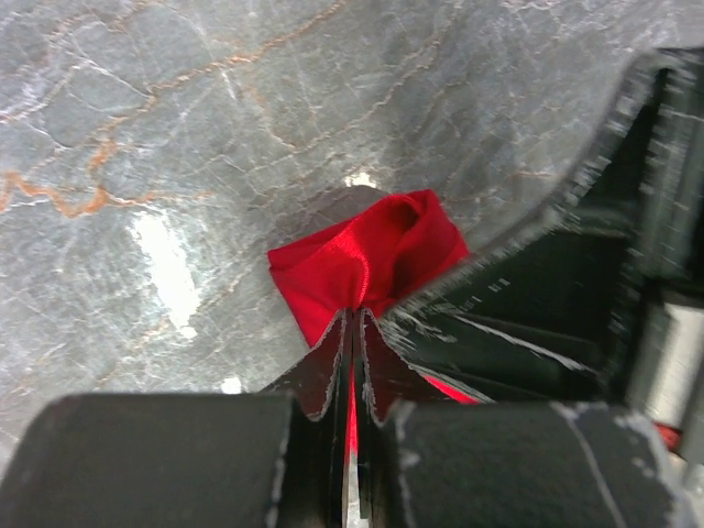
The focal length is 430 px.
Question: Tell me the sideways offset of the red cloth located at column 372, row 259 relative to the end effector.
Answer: right: 0.6cm

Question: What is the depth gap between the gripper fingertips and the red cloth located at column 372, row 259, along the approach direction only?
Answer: roughly 1.5cm

